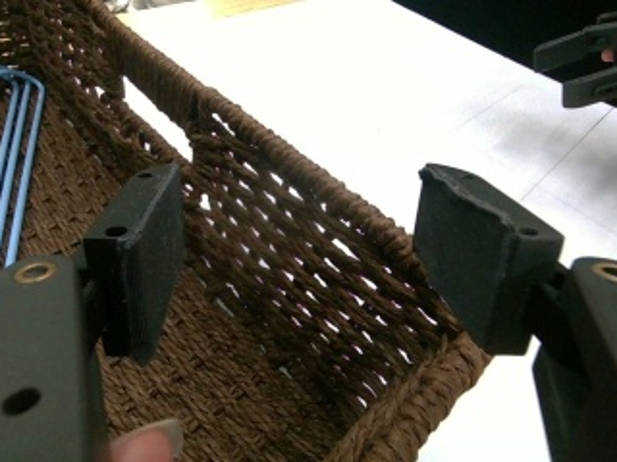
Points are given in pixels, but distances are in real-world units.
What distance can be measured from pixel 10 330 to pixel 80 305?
1.0 centimetres

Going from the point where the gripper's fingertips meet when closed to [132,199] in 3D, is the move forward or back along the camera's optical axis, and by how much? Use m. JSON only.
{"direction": "back", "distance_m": 0.020}

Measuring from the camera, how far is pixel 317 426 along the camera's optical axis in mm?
202

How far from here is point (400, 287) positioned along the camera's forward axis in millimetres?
143

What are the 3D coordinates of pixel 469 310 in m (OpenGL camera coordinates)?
(0.034, -0.017, -0.093)

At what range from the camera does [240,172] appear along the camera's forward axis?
18.3 centimetres

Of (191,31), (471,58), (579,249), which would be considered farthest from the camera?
(471,58)

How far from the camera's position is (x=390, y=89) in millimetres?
463

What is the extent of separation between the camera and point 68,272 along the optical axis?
71 millimetres

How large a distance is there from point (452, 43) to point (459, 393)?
0.587m

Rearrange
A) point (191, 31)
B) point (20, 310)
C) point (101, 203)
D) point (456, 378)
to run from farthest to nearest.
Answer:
point (191, 31)
point (101, 203)
point (456, 378)
point (20, 310)

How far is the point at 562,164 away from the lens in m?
0.426

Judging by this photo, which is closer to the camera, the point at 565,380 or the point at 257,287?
the point at 565,380

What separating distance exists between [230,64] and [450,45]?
0.320 m

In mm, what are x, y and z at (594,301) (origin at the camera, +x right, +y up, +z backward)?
(44, -11, -69)

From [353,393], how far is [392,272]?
73 mm

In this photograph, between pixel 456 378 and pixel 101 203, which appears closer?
pixel 456 378

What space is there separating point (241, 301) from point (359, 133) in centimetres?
22.4

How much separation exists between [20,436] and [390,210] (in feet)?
0.985

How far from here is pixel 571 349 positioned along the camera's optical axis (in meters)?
0.072

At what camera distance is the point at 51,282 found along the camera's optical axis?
0.225ft

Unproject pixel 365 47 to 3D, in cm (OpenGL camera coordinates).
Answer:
(6.9, 22.8, -52.4)

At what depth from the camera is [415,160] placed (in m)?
0.381

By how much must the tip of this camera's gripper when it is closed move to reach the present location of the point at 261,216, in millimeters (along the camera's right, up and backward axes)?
(-17, 2, -76)

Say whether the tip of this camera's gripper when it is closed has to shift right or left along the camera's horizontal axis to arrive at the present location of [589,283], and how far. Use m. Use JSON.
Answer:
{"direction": "right", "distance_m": 0.051}

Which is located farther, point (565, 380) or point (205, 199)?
point (205, 199)

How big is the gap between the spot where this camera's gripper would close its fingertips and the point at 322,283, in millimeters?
69
